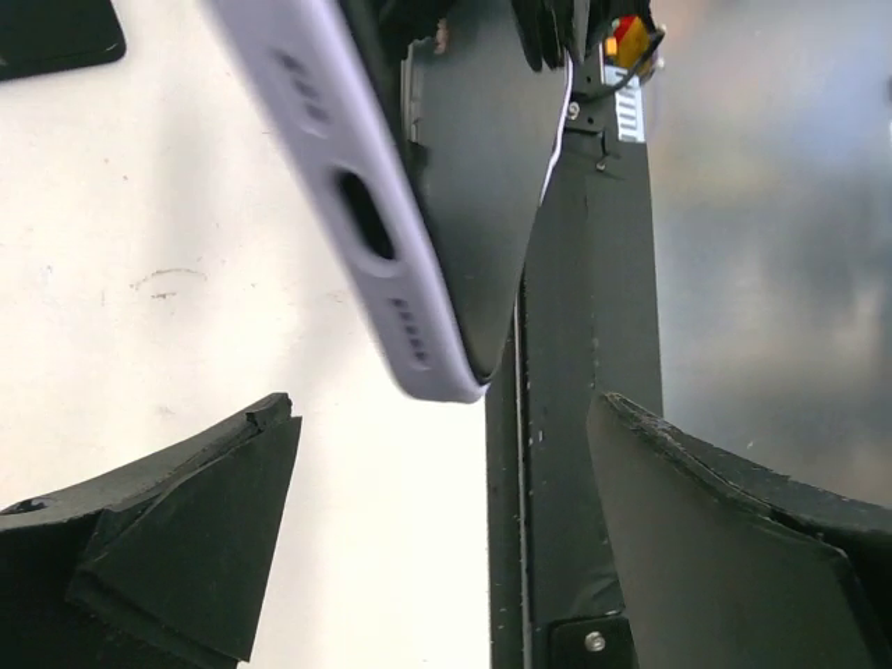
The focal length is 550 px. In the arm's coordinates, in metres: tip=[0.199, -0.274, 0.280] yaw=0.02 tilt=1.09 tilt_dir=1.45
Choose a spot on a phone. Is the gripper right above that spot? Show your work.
Phone: pixel (48, 35)
Spot straight below the gripper: (355, 430)
Offset right in the picture ≈ -0.218 m
Offset up in the picture ≈ 0.255 m
Picture right, in the arm's axes = (cos(yaw), sin(yaw)) = (cos(0.02), sin(0.02)) = (1.000, 0.020)
Picture up, in the arm's axes = (-sin(yaw), cos(yaw)) = (-0.020, 1.000)
Move = offset right × picture right + offset up × picture up = -0.218 × (1.000, 0.020) + 0.255 × (-0.020, 1.000) = (-0.223, 0.251) m
Target = tip + move = (0.199, -0.274) + (-0.223, 0.251) = (-0.024, -0.023) m
Length of the move = √((-0.223)² + 0.251²) = 0.336 m
Lined up (within 0.02 m)? 0.336 ≥ 0.02, so no
